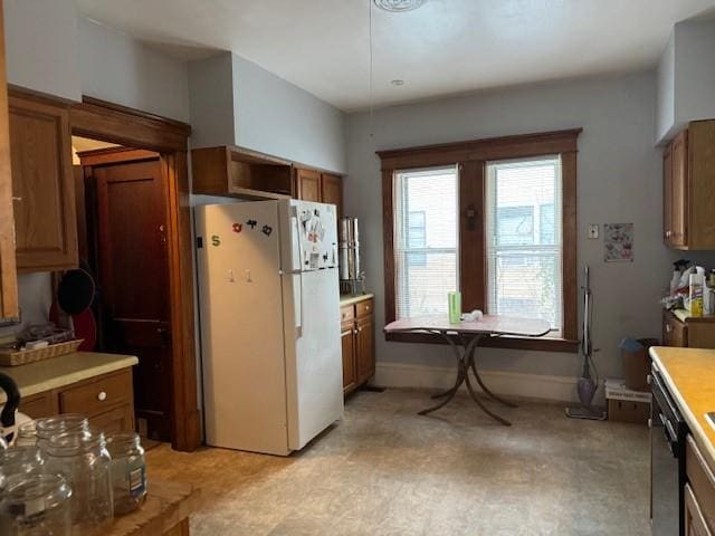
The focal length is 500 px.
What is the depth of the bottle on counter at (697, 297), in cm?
310.4
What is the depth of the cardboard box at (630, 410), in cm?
372.3
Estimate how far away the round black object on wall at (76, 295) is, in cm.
283.6
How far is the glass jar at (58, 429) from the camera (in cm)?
100.1
